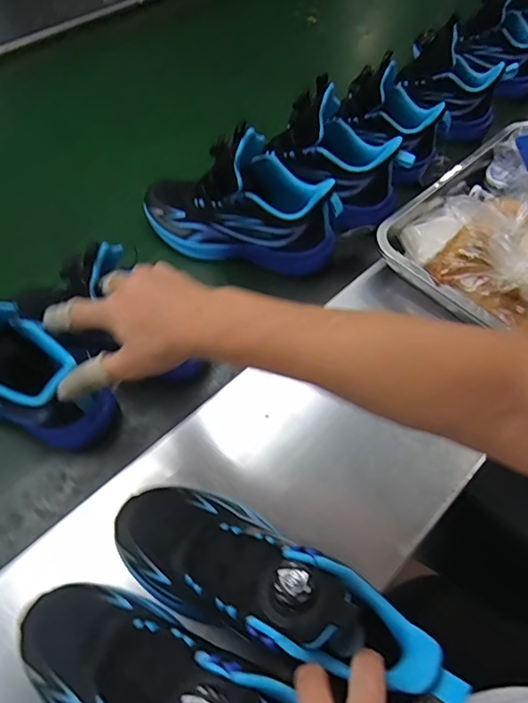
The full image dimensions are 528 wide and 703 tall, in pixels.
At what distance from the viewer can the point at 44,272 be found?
0.701 metres

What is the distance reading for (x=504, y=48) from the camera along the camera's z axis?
2.634ft

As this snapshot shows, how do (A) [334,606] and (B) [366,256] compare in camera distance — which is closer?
(A) [334,606]

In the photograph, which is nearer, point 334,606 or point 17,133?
point 334,606

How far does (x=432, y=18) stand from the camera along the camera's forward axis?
4.870ft

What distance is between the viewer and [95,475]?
49.5 cm

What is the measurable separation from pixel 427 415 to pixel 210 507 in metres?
0.200

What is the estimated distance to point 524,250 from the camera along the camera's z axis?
52.7cm

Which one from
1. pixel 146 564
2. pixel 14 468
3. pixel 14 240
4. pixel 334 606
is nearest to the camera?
pixel 334 606

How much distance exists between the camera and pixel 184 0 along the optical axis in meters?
0.831

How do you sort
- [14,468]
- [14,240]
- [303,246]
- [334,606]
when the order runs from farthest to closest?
[14,240] → [303,246] → [14,468] → [334,606]

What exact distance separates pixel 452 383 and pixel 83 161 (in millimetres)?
633

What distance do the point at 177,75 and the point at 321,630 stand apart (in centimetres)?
87.8

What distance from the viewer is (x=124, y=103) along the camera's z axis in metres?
0.840

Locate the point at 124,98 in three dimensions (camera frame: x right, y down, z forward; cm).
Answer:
(-23.5, -42.8, 83.6)

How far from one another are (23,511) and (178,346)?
0.906ft

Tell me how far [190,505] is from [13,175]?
55.6 cm

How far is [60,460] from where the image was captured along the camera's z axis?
49.9cm

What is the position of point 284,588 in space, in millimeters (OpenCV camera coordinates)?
(12, 148, 309)

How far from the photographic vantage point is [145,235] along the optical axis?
708mm

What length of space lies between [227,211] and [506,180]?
36.8 cm

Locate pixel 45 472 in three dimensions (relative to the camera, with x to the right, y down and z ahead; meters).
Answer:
(-0.216, 0.120, 0.490)

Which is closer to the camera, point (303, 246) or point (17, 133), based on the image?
point (303, 246)
